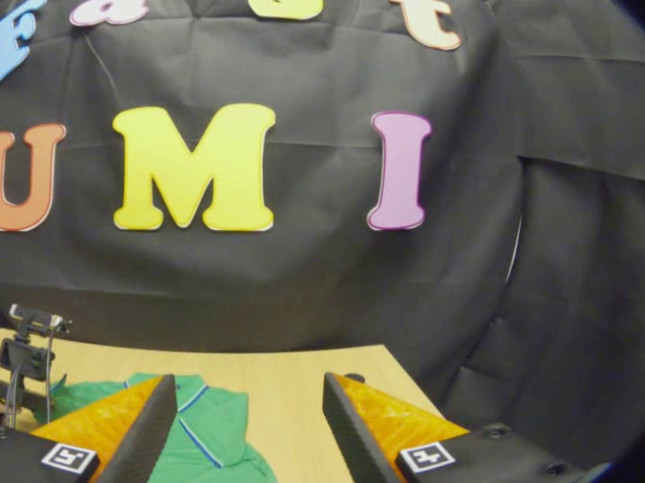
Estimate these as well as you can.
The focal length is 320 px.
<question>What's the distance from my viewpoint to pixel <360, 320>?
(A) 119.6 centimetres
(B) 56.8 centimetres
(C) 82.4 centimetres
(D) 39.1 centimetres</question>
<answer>C</answer>
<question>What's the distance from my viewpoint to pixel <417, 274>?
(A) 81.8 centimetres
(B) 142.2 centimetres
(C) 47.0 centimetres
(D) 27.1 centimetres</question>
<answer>A</answer>
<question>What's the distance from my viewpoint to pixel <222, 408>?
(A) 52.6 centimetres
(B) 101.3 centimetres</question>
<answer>A</answer>
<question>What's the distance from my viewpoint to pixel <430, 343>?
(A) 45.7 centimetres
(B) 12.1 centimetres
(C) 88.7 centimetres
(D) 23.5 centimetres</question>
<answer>C</answer>
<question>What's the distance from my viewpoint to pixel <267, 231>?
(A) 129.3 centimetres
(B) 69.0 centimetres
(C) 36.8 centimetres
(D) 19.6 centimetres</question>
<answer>B</answer>
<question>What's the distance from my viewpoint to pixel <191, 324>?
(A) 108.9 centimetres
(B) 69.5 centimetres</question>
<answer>B</answer>
